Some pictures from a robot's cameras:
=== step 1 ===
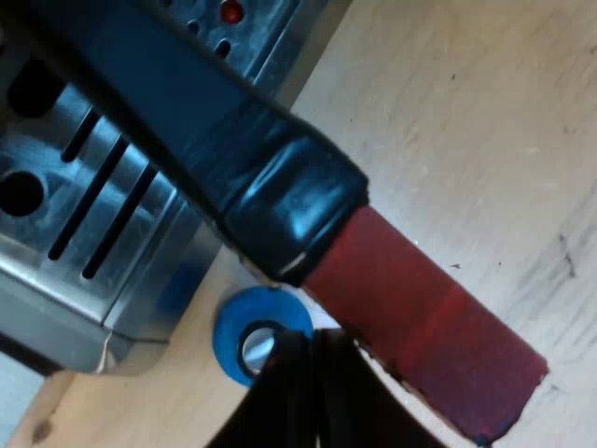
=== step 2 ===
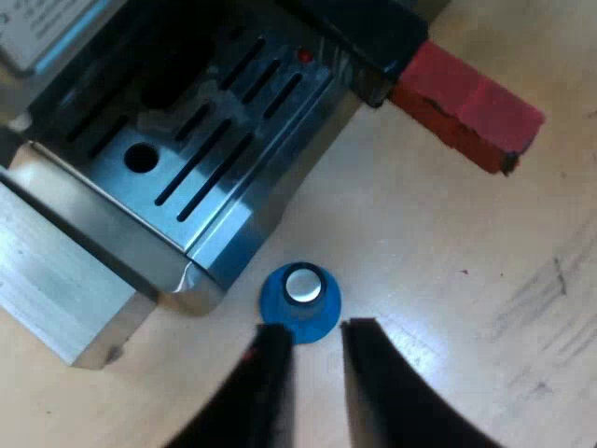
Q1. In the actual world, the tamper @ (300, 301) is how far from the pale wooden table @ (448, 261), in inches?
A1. That's roughly 4.9in.

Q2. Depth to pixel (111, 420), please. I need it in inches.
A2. It's roughly 13.2in from the lens.

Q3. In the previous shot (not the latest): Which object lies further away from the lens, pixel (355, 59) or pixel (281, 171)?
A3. Pixel (355, 59) is the farther one.

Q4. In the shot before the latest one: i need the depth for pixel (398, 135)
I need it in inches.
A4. Somewhere near 12.0in.

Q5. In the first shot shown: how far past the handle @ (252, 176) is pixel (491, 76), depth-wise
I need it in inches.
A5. Close to 8.6in.

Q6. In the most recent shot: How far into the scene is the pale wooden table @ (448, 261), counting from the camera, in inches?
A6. 14.4in, roughly.

